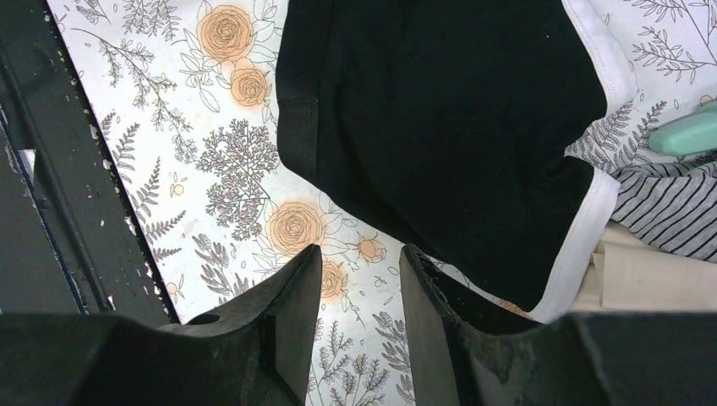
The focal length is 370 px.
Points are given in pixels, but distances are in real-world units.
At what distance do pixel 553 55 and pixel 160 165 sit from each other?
11.04 inches

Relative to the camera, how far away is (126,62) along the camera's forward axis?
26.2 cm

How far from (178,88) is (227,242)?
0.116 metres

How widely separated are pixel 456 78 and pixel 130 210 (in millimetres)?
251

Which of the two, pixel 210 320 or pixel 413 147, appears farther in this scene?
pixel 413 147

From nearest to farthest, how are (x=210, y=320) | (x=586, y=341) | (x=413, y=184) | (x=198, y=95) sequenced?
(x=586, y=341), (x=210, y=320), (x=413, y=184), (x=198, y=95)

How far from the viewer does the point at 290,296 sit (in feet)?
0.301

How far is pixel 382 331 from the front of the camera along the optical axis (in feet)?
0.858

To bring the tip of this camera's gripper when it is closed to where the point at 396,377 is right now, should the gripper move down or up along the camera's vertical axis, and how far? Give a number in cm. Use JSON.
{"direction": "down", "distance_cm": 10.5}

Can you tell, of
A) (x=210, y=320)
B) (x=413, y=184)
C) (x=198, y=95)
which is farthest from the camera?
(x=198, y=95)

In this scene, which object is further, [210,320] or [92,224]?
[92,224]

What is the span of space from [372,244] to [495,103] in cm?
12.6

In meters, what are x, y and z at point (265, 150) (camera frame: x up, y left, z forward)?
(0.041, 0.069, 0.260)

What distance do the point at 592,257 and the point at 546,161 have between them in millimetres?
66

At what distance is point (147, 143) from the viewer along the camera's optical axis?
0.264m

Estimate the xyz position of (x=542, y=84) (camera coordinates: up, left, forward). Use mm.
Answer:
(80, -117, 235)

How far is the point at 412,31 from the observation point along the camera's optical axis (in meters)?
0.246

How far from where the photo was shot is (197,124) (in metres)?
0.262

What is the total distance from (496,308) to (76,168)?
30.9cm

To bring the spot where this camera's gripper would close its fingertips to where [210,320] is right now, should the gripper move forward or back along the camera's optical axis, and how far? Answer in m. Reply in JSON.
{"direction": "back", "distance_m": 0.074}

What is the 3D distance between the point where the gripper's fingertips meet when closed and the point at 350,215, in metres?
0.111

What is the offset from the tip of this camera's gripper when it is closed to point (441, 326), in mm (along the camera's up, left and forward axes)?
(-5, -17, -77)

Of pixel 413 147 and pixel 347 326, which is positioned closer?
pixel 413 147

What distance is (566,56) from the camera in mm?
232

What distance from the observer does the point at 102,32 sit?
0.860 ft

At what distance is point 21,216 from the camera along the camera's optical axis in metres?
0.268

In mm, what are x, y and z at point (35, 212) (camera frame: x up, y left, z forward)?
(-4, 241, 268)
